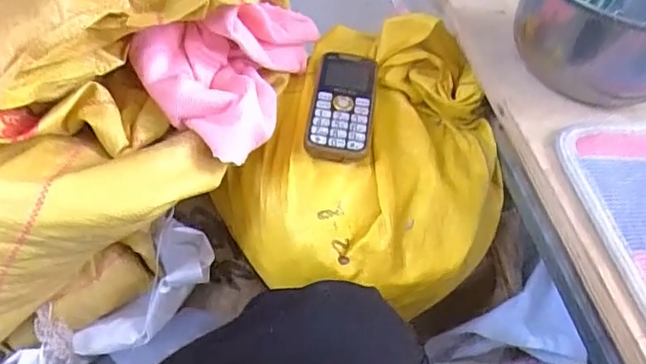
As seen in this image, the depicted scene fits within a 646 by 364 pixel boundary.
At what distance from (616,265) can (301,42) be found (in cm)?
36.2

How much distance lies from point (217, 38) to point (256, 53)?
38 millimetres

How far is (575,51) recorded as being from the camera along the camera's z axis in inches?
18.56

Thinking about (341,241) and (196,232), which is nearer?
(341,241)

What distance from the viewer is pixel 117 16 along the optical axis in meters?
0.383

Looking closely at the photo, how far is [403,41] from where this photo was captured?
0.579 metres

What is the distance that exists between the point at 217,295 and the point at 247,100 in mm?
211

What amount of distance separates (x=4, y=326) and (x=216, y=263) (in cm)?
18.5

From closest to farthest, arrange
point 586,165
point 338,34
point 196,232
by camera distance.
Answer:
point 586,165 < point 196,232 < point 338,34

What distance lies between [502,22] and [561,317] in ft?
1.039

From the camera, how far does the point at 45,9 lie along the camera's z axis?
0.349 m

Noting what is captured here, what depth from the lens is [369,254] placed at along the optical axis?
451 mm

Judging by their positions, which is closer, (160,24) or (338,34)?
(160,24)

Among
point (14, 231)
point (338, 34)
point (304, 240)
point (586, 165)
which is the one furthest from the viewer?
point (338, 34)

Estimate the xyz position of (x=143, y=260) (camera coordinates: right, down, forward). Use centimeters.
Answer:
(-17.8, 7.9, 52.7)

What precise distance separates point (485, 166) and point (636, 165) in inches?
5.35

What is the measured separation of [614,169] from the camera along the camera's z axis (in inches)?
16.40

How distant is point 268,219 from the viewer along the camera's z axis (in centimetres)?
47.5

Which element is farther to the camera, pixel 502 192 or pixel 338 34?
pixel 338 34

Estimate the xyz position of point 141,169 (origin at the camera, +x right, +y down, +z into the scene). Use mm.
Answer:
(-146, -10, 425)

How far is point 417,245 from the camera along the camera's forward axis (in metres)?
0.468

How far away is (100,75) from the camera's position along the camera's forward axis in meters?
0.436

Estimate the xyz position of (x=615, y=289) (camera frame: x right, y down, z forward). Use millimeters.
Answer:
(190, 70, 344)
